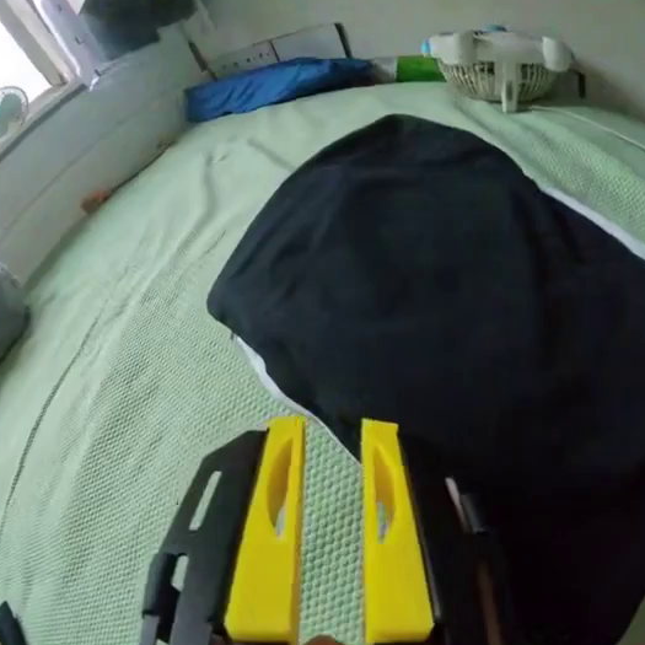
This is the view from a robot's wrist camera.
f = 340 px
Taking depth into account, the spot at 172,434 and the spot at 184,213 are 0.515 meters apart.
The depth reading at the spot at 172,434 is 0.345 meters.
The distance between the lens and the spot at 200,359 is 0.395 meters.
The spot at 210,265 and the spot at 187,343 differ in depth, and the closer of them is the spot at 187,343.
